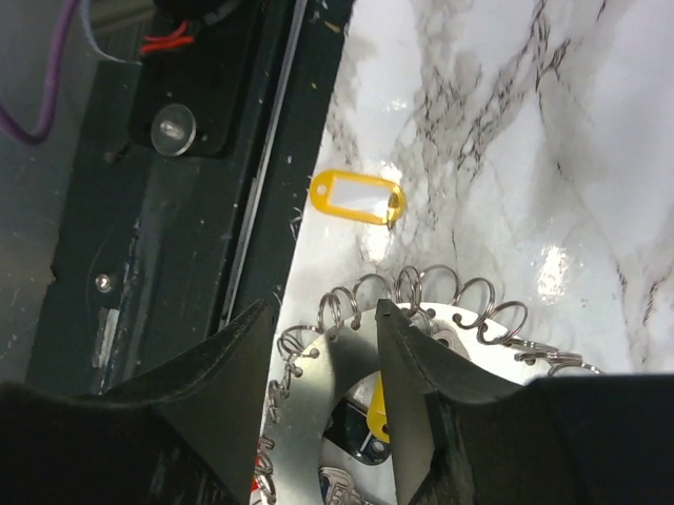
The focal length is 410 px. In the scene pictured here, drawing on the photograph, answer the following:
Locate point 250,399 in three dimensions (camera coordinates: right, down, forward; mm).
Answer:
(-24, 38, 109)

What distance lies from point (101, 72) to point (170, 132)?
0.079m

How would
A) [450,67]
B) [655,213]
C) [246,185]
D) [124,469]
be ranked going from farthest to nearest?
[246,185] > [450,67] > [655,213] > [124,469]

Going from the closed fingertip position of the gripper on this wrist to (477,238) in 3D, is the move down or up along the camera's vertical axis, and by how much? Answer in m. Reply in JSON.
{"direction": "up", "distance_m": 0.027}

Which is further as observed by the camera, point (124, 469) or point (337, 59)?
point (337, 59)

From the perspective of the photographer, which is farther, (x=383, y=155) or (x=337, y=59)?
(x=337, y=59)

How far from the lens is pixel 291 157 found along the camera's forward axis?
0.742ft

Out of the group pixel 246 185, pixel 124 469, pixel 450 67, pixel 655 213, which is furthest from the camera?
pixel 246 185

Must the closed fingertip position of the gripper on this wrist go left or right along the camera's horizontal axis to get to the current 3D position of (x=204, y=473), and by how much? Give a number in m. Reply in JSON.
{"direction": "left", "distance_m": 0.018}

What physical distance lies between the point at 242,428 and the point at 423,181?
0.136 m

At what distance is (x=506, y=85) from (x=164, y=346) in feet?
0.730

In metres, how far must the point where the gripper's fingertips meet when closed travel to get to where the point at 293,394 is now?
0.061

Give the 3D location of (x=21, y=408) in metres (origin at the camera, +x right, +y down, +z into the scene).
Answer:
(-0.029, 0.014, 0.037)

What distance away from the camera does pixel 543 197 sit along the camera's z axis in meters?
0.177

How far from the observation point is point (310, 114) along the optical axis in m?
0.229

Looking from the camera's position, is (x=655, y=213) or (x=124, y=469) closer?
(x=124, y=469)

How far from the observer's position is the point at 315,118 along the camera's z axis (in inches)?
8.95

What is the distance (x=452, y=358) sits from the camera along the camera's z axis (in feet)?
0.296

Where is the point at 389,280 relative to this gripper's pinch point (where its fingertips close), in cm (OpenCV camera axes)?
(2.9, -0.8, 4.7)

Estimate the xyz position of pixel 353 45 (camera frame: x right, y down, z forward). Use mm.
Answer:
(7, -107, 210)

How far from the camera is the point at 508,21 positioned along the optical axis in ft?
0.613

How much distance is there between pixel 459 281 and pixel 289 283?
0.084 m

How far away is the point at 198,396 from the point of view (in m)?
0.071

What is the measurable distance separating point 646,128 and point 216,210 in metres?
0.206

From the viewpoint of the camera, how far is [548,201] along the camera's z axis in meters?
0.177

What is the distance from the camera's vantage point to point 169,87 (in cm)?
23.6

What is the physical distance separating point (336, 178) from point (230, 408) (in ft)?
0.456
